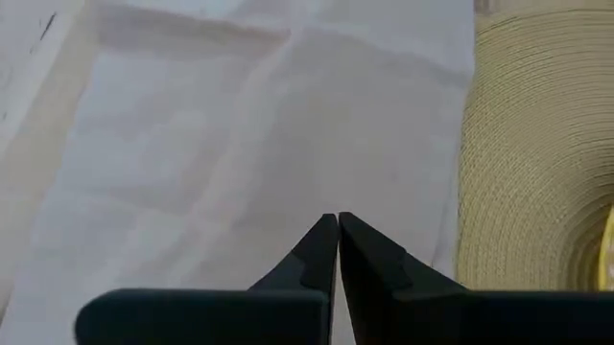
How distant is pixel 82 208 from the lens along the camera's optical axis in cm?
17.3

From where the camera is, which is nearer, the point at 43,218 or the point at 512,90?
the point at 43,218

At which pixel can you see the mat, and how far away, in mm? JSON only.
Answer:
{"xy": [537, 152], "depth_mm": 186}

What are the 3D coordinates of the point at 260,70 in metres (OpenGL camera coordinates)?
(-0.030, 0.065, -0.192)

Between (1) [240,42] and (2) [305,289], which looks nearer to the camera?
(2) [305,289]

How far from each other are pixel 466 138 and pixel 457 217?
0.159 ft

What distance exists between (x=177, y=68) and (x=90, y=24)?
0.214 feet

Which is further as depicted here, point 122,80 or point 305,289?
point 122,80

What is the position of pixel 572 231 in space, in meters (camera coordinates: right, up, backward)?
(0.152, -0.032, -0.178)

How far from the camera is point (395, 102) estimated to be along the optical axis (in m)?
0.190

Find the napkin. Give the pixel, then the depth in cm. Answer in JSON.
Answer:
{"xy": [240, 134], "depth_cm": 18.4}

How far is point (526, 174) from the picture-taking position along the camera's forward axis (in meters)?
0.183

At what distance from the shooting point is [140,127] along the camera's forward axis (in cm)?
18.3

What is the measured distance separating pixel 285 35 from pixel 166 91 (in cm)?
8.1

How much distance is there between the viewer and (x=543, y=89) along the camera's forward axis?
194 millimetres

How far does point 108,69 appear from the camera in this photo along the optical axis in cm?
18.9

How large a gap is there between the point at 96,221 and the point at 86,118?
2.46 inches

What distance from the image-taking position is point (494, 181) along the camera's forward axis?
0.182 m

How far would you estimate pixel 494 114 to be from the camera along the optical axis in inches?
7.49
